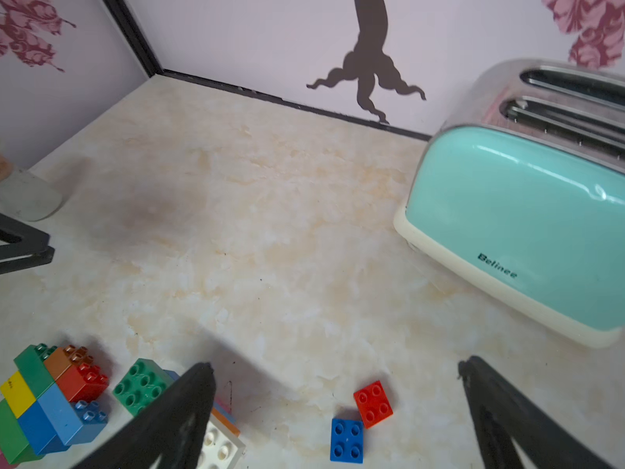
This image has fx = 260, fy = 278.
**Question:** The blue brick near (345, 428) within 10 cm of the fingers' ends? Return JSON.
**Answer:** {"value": false}

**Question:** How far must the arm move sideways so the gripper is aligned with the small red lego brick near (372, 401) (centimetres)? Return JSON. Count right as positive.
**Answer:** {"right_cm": 3.5}

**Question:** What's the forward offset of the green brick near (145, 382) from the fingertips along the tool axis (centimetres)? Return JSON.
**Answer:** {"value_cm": 9.8}

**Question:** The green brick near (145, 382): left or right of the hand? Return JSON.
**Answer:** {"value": "left"}

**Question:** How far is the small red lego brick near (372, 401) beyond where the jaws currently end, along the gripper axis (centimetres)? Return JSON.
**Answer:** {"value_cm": 11.5}

